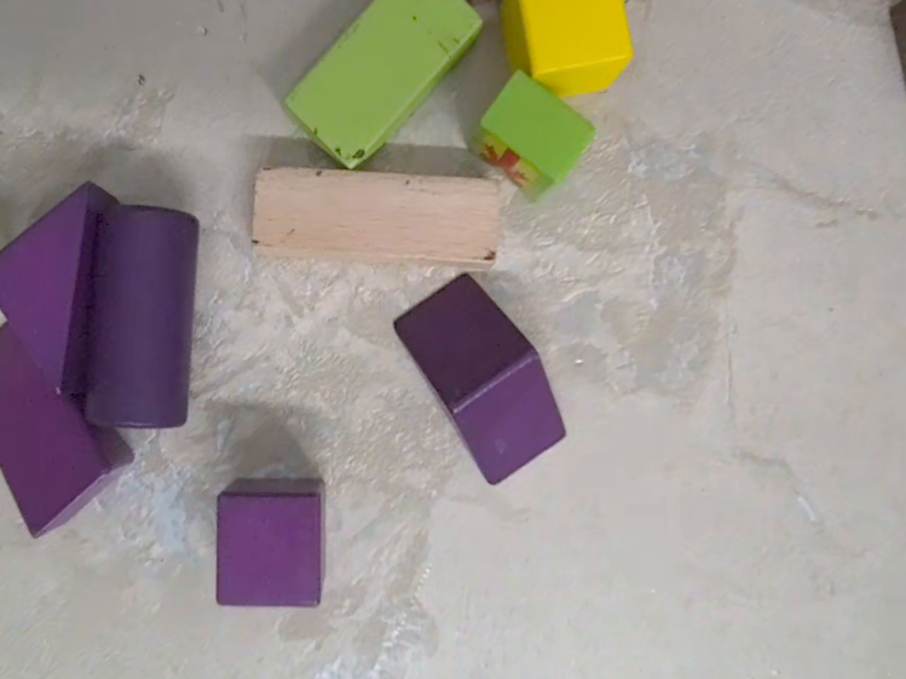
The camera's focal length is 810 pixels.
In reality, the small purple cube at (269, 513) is 0.030 m wide.
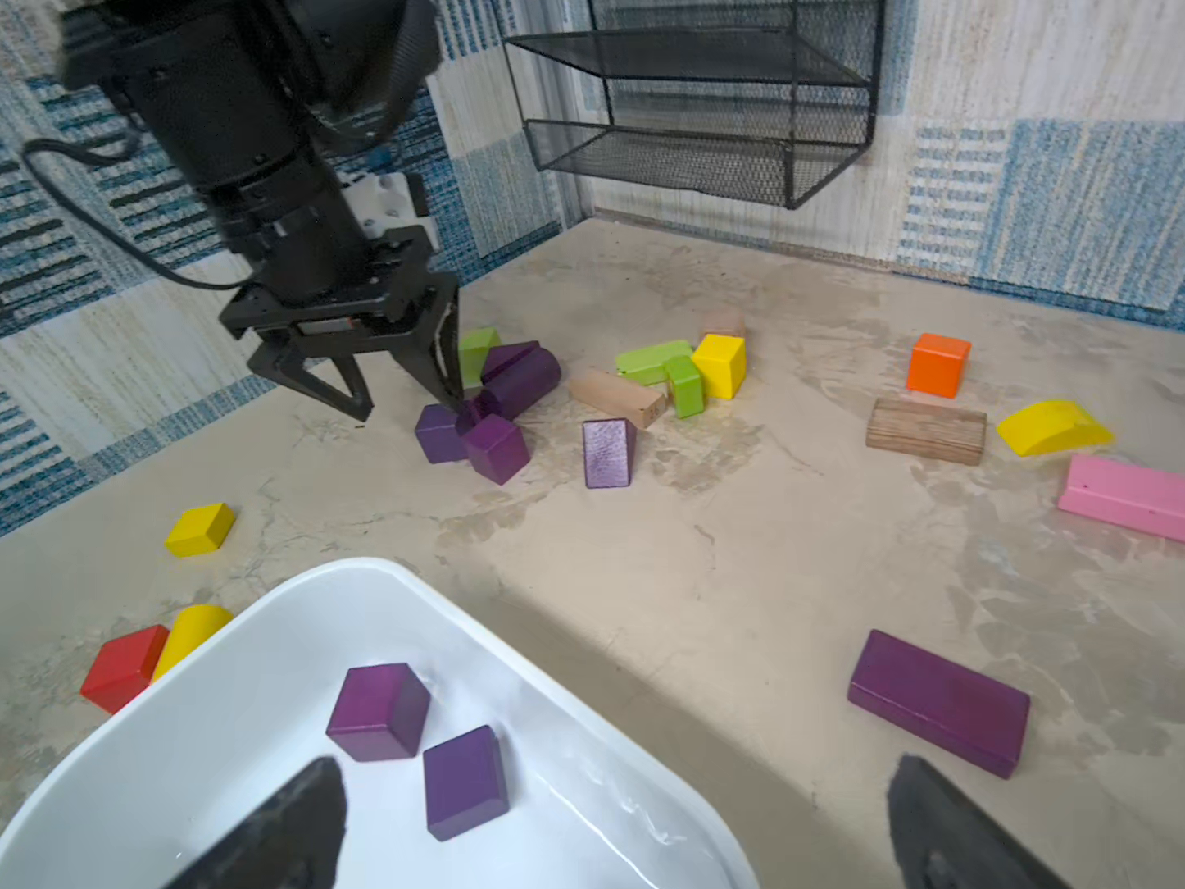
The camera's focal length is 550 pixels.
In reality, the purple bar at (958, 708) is 0.031 m wide.
